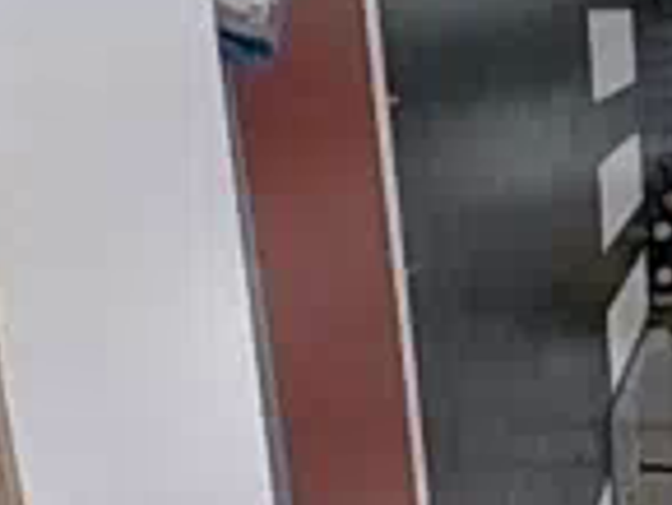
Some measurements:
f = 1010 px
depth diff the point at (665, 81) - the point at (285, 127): 25.3 feet
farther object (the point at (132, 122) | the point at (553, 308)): the point at (553, 308)
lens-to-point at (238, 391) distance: 1.6 feet
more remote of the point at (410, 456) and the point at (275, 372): the point at (410, 456)
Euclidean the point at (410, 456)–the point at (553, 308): 7.6 feet
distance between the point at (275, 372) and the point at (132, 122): 6.4 feet
